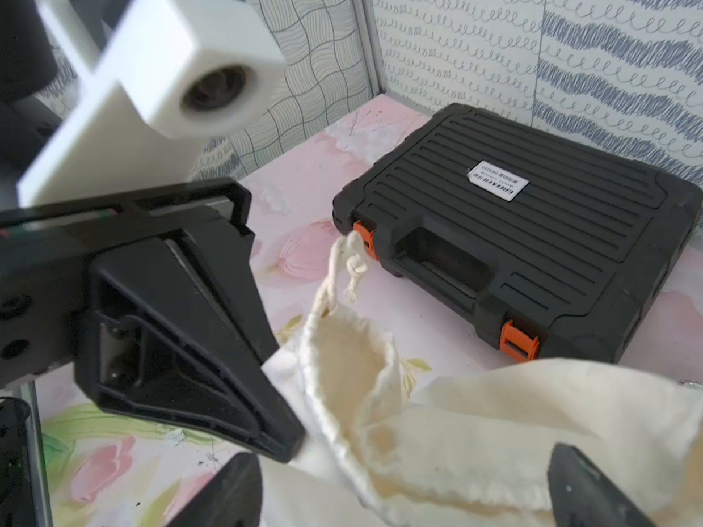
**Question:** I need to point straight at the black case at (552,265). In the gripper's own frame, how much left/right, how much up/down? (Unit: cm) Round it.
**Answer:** Shift 15 cm right and 10 cm down.

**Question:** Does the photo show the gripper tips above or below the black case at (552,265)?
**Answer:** In the photo, the gripper tips are below the black case at (552,265).

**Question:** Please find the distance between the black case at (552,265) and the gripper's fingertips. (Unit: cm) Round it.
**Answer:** It measures 33 cm.

